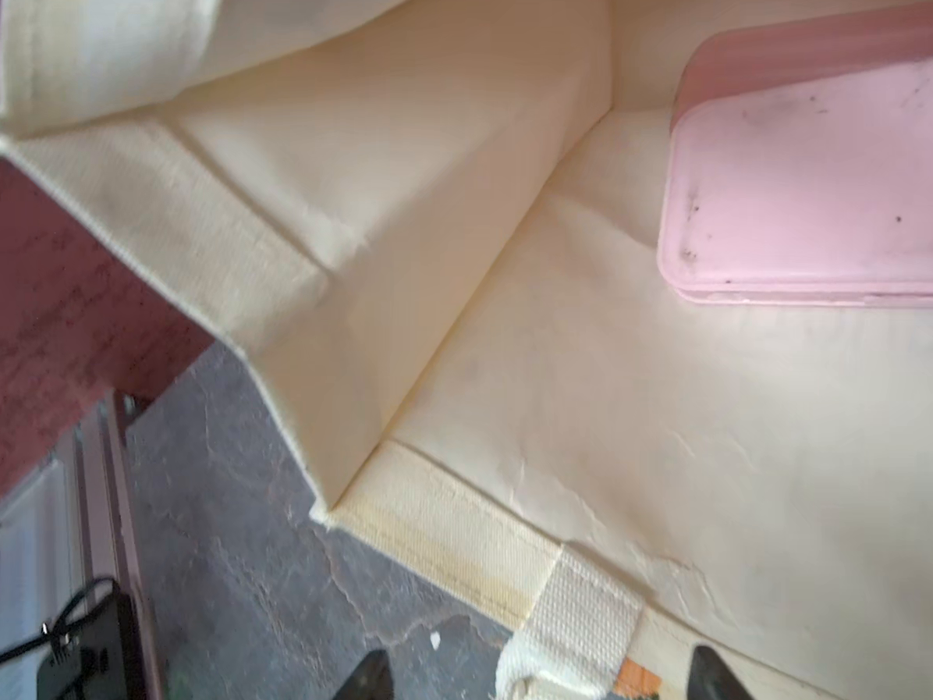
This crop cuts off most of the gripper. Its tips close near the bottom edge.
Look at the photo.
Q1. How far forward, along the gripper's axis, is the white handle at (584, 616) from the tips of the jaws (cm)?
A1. 7.2 cm

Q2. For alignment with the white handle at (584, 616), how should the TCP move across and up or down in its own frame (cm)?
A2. Right by 1.8 cm, then down by 6.6 cm

